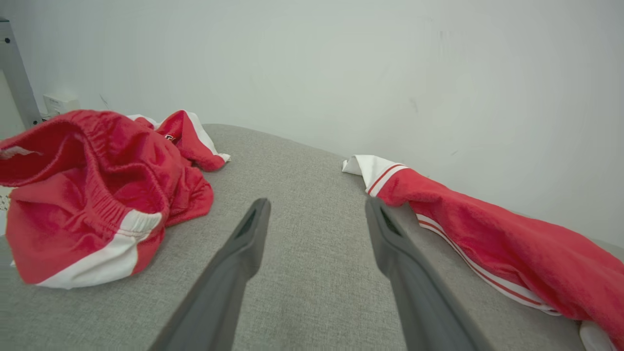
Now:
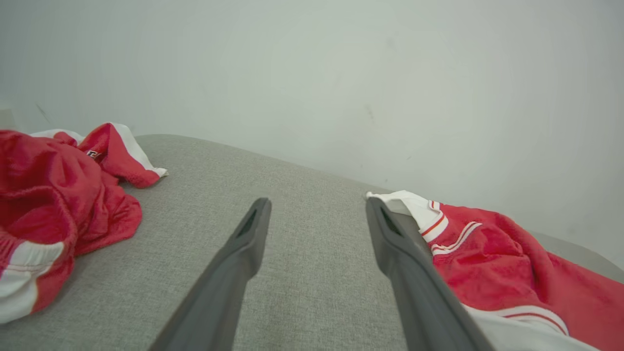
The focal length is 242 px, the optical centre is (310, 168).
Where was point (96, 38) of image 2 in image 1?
[155, 33]
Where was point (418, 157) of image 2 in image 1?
[465, 154]
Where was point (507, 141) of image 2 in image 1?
[566, 141]
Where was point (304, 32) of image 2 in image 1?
[353, 24]
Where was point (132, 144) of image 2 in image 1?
[201, 131]
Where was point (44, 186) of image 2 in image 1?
[138, 163]
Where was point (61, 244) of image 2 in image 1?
[160, 215]
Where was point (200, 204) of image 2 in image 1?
[262, 189]
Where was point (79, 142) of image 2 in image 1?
[156, 127]
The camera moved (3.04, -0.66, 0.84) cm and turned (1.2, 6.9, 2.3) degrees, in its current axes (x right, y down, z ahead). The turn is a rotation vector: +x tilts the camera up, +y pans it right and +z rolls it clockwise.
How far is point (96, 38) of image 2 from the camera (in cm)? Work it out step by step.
Same point in image 1: (155, 33)
Lens distortion: too large to triangulate
Estimated depth: about 54.9 cm
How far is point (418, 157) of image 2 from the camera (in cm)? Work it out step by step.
Same point in image 1: (465, 154)
Lens distortion: small
Without the rotation = (465, 154) rotated by (-1.2, -6.9, -2.3) degrees = (426, 155)
Parallax in x = 426 - 418 = 8 px, too small to triangulate
Estimated depth: about 68.0 cm
